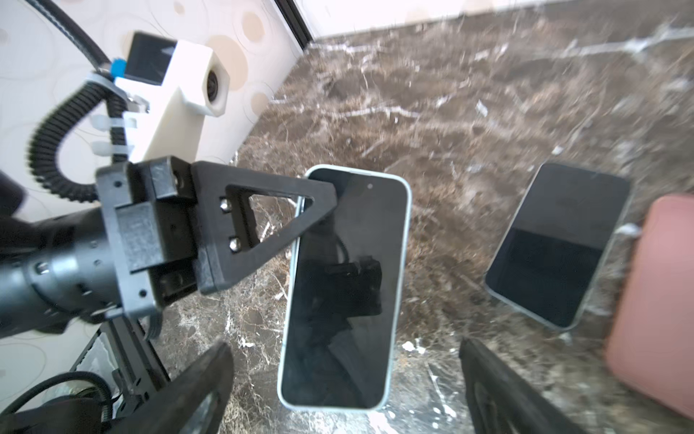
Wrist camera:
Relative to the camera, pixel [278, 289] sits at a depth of 0.344 m.
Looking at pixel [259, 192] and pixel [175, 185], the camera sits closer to pixel [175, 185].
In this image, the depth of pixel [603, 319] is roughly 0.194 m.
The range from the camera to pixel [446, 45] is 0.407 m.
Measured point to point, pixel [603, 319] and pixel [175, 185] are 0.310 m apart.
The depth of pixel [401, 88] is 0.411 m.
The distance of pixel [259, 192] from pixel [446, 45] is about 0.427 m.
